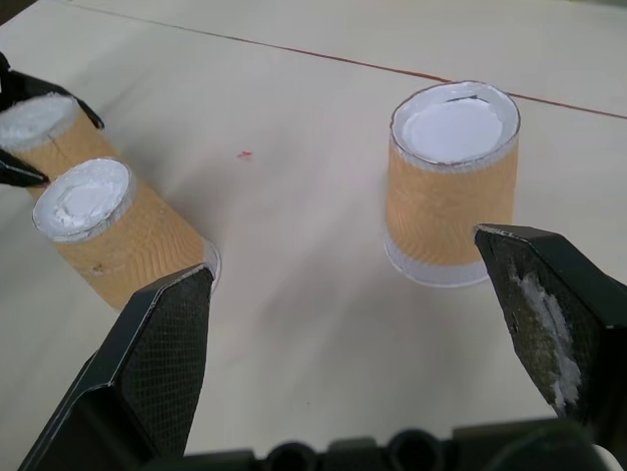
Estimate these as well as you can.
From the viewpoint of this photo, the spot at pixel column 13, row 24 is 50.6 cm away.
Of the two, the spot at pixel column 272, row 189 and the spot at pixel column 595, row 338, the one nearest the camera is the spot at pixel column 595, row 338.
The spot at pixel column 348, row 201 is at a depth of 26.5 cm.
